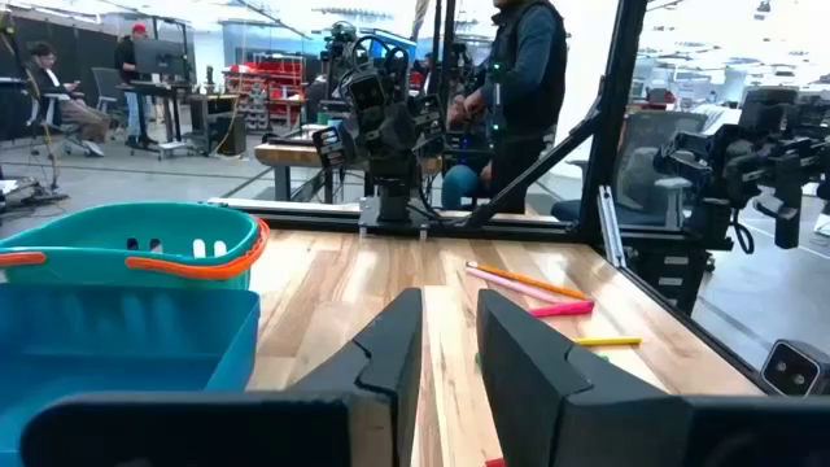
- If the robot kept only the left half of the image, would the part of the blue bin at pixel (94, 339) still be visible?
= yes
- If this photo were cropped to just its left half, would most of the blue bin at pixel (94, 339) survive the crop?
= yes
